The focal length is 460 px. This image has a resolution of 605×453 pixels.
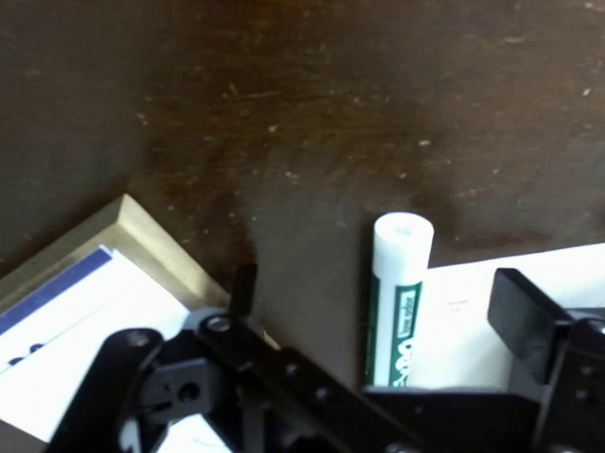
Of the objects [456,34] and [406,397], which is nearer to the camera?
[406,397]

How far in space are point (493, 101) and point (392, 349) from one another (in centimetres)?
9.3

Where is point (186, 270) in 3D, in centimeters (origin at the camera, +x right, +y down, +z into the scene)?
(-3.6, 1.4, 14.3)

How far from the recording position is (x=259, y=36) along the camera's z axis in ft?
0.41

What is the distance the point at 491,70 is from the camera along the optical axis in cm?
14.3

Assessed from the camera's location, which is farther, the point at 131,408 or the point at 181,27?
the point at 181,27

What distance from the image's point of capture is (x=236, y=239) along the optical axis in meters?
0.15

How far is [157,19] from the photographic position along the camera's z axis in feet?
0.38

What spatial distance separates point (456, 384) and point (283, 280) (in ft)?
0.32

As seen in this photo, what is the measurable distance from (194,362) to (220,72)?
77 millimetres

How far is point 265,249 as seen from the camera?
0.16 metres

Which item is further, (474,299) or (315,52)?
(474,299)

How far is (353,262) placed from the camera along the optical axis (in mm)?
171

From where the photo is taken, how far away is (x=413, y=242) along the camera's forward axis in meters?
0.15

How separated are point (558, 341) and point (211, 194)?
0.349ft

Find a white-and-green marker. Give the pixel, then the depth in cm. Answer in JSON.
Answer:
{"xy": [402, 277], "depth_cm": 15.9}

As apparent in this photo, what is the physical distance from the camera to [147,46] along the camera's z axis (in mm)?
119

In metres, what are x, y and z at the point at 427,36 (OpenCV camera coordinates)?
(0.036, -0.054, 0.134)
